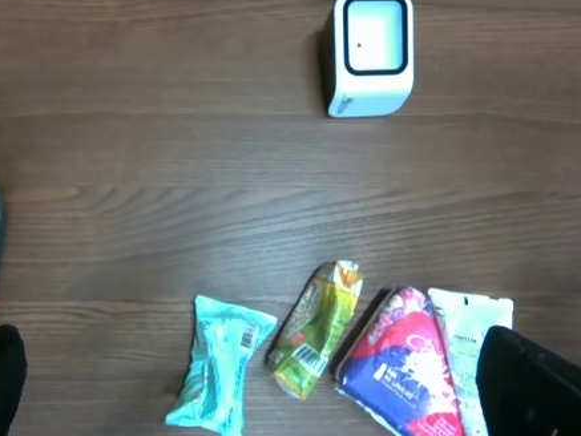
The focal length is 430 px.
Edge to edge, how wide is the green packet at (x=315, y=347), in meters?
To grasp the green packet at (x=315, y=347), the gripper must open about 0.060 m.

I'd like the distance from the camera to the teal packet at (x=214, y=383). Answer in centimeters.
The z-distance from the camera to the teal packet at (x=214, y=383) is 41.3 cm.

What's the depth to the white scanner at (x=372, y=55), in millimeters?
Looking through the camera, the white scanner at (x=372, y=55) is about 468 mm away.

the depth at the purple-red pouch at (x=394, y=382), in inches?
From where the picture was taken, the purple-red pouch at (x=394, y=382) is about 15.8 in away.

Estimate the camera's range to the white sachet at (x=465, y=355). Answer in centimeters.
The distance from the camera to the white sachet at (x=465, y=355) is 44.4 cm.

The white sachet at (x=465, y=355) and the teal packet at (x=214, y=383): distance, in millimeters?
The direct distance between the white sachet at (x=465, y=355) and the teal packet at (x=214, y=383) works out to 260 mm.

